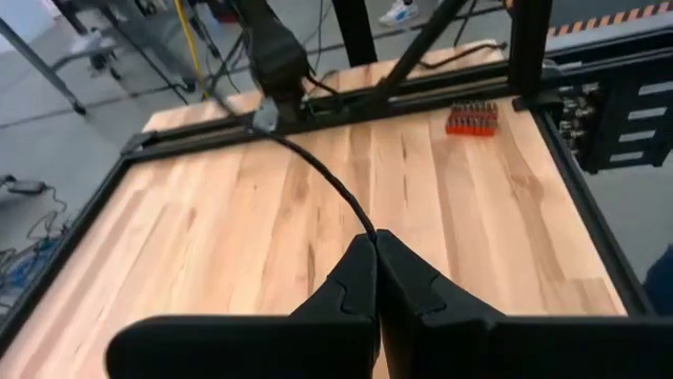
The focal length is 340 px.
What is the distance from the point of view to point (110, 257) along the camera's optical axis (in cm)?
51.4

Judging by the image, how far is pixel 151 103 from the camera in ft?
8.68

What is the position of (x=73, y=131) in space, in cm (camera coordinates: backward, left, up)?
(-269.0, 212.4, 49.1)

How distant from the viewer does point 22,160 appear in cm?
257.7

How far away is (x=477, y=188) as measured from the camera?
1.364 ft

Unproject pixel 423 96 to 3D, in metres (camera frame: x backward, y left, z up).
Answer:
(-0.542, -0.134, 0.153)

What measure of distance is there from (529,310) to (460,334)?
321 millimetres

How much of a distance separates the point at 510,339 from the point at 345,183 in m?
0.45

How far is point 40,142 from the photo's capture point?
8.906ft

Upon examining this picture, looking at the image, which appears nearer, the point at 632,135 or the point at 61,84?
the point at 632,135

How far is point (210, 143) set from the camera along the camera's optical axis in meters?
0.63

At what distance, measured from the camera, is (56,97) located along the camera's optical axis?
319.6 cm

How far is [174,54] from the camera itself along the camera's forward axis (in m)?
2.58

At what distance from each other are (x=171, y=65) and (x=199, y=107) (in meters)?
2.24

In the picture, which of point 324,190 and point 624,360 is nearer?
point 624,360

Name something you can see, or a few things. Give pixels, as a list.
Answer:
- cord (331, 179)

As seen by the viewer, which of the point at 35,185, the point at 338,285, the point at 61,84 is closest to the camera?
the point at 338,285

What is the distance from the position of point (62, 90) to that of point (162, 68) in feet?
2.66
